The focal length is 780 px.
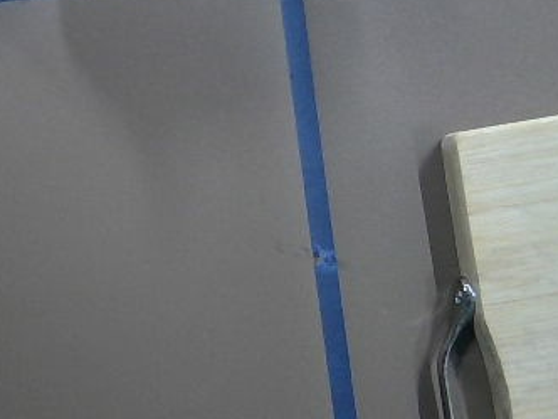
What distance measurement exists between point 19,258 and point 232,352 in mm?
102

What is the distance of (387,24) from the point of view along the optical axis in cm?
35.2

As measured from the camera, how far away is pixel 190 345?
341 mm

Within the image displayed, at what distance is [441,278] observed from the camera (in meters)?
0.36

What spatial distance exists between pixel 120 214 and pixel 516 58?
0.19 metres

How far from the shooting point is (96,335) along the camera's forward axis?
33.6cm

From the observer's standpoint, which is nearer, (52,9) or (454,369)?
(52,9)

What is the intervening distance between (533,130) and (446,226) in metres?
0.05

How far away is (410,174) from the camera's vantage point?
35.4cm

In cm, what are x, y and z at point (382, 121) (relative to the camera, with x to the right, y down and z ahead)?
(4.5, -3.8, 35.2)

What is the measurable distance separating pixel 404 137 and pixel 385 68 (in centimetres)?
3.1

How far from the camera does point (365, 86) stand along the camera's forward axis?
0.35m

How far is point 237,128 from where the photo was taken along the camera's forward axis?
34.3 cm

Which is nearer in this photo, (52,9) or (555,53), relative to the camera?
(52,9)

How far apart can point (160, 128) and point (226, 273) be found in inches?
2.74

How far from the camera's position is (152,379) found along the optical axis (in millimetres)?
339

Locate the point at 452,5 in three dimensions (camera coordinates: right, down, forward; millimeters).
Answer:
(75, -89, 355)

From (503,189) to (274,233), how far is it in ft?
0.32

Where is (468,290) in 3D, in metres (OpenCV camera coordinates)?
(0.080, 0.034, 0.347)

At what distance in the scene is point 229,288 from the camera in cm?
34.3

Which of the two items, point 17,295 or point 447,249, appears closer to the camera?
point 17,295
